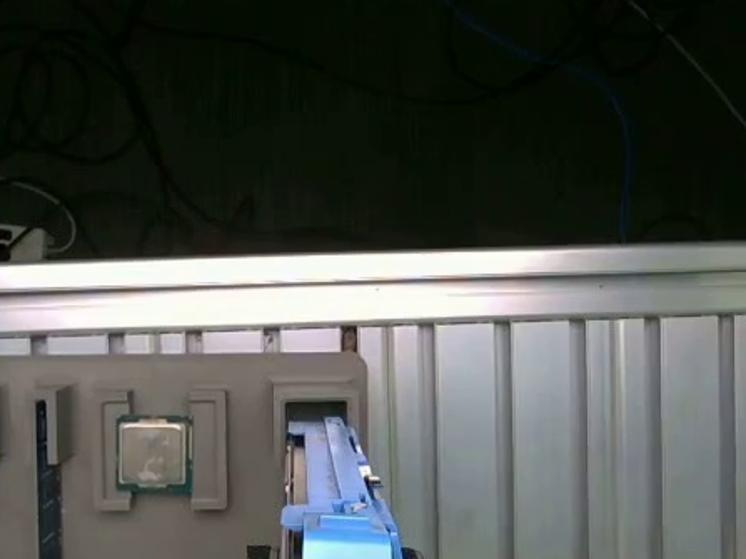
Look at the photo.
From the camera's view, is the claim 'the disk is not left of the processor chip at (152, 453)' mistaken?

no

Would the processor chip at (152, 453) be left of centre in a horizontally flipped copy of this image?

no

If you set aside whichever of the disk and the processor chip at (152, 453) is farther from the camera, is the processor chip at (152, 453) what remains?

no

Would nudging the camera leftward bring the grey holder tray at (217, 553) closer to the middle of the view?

yes

